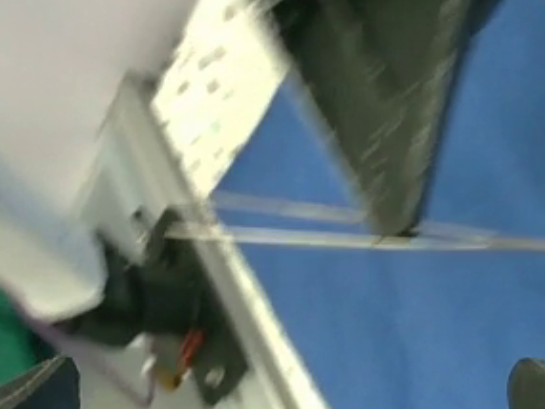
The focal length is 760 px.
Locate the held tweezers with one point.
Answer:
[402,241]

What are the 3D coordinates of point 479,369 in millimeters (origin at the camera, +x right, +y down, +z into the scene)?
(121, 97, 430)

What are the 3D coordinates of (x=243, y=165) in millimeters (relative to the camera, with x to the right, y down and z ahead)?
(-24, -32, 643)

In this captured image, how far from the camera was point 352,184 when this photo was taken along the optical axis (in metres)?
0.233

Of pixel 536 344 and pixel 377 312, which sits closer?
pixel 536 344

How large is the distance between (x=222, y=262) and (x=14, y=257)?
0.212m

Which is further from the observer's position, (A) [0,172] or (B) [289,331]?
(B) [289,331]

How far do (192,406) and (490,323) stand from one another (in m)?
0.342

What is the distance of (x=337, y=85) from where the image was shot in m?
0.238

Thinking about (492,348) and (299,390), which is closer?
(492,348)

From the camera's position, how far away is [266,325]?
608 mm

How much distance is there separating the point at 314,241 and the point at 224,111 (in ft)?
0.618

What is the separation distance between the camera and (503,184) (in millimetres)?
433

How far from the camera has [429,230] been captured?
0.473 metres

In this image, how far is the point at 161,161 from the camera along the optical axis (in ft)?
2.541

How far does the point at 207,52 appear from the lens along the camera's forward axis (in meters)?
0.730

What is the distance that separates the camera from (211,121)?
71.2 cm

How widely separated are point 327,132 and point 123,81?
66.2cm
